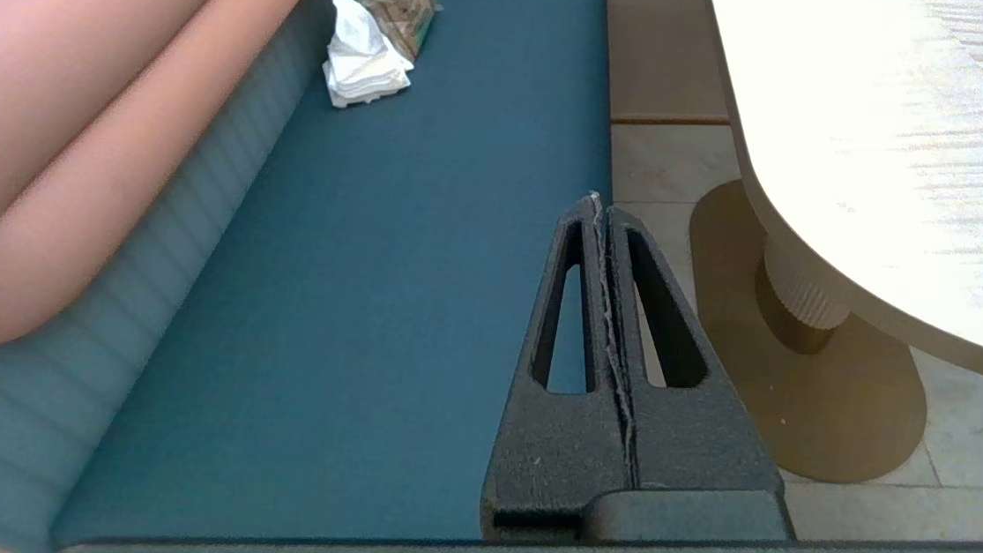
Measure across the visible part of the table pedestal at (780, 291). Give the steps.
Actual size ~ 73.4 cm
Edges: (724, 185), (879, 475)
Apparent size = sqrt((879 - 724)**2 + (475 - 185)**2) = 329 px
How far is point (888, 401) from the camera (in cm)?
107.6
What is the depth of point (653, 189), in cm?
153.2
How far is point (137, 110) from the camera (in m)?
0.625
